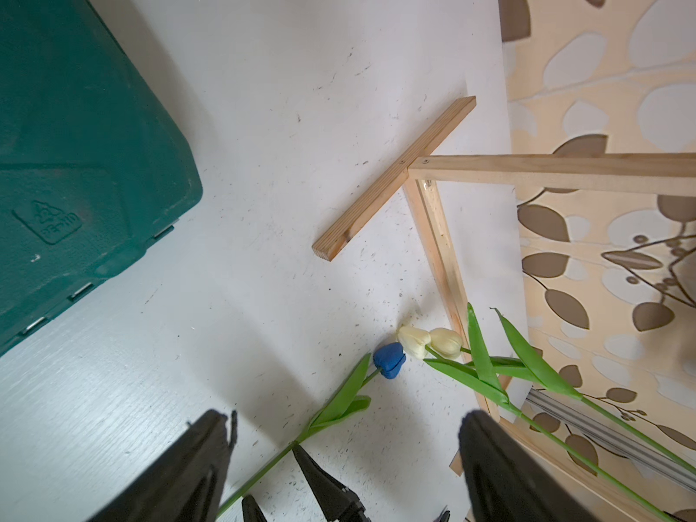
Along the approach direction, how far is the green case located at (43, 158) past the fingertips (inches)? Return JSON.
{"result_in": 2.6}

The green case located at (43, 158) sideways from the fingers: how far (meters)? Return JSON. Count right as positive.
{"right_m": -0.128}

